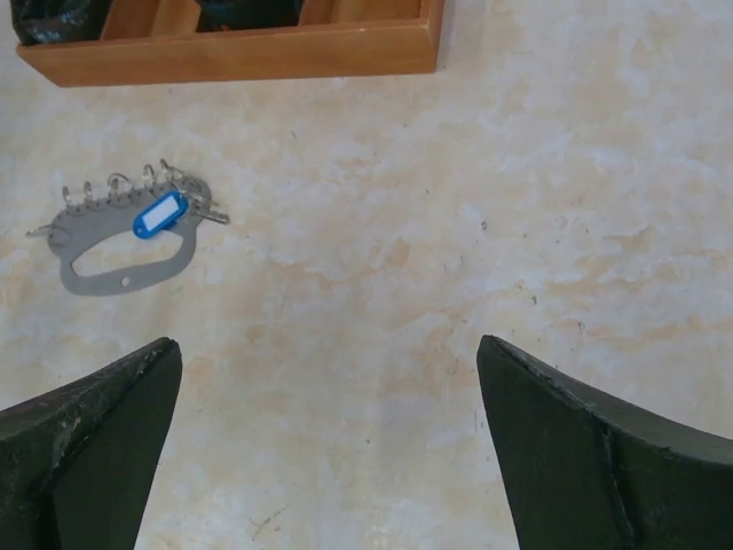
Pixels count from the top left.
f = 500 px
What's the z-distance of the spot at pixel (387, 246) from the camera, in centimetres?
I'd say 33.3 cm.
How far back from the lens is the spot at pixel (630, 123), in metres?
Looks like 0.319 m.
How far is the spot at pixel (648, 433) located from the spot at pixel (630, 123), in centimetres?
Roughly 29.2 cm in a straight line.
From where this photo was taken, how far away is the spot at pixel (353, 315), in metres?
Somewhere near 0.326 m.
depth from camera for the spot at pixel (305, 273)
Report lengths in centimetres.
Estimated at 34.1 cm.
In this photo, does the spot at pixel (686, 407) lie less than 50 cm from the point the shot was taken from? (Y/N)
Y.
